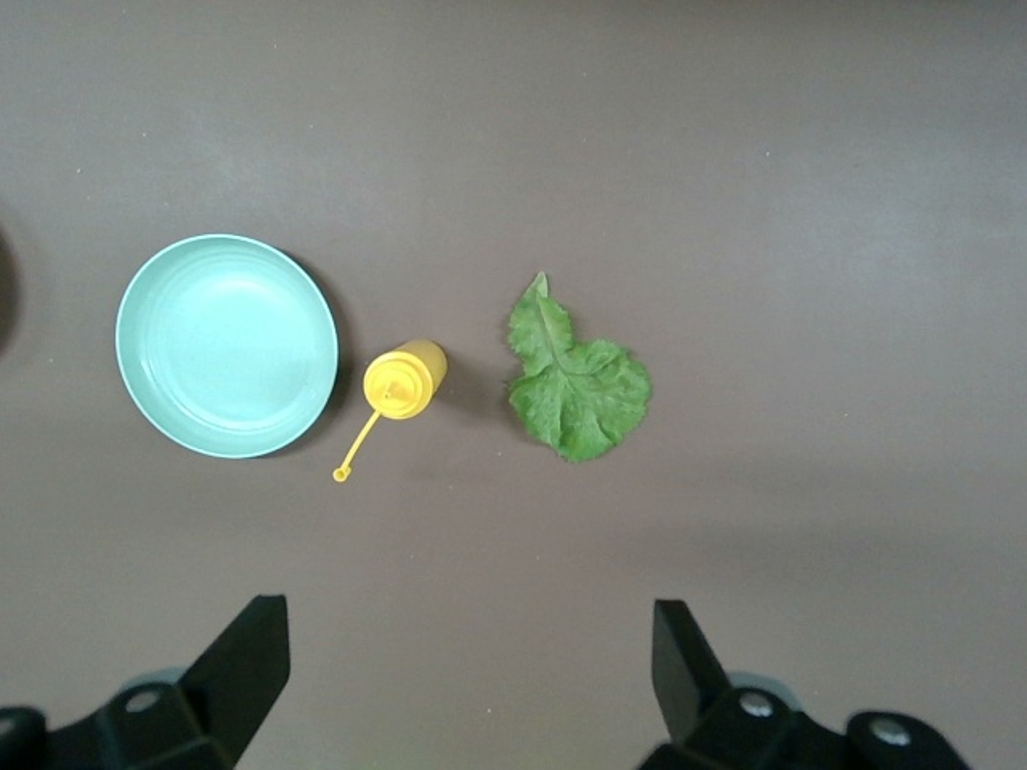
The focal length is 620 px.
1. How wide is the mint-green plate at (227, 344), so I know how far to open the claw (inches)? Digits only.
7.8
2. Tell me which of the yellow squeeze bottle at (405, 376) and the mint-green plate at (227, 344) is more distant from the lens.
mint-green plate
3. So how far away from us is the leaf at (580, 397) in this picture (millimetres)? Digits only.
561
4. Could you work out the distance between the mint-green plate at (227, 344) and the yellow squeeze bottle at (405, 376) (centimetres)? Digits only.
24.0
